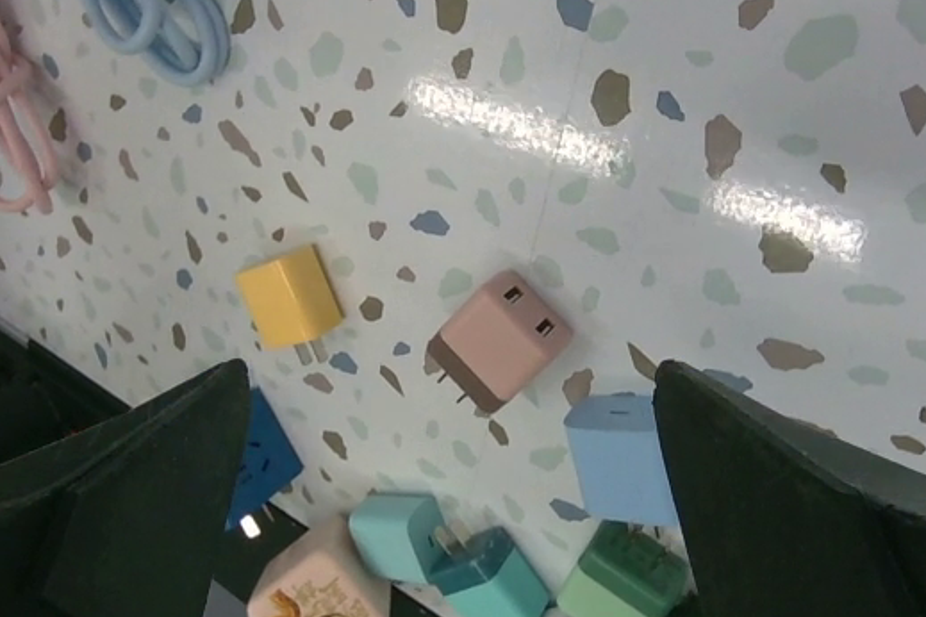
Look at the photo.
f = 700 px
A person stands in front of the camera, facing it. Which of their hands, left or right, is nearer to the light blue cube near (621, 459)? left
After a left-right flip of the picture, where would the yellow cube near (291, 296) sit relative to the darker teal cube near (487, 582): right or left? right
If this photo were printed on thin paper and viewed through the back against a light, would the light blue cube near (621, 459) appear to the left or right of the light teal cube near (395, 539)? left
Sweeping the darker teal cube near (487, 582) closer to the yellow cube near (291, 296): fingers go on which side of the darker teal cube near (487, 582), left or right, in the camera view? right
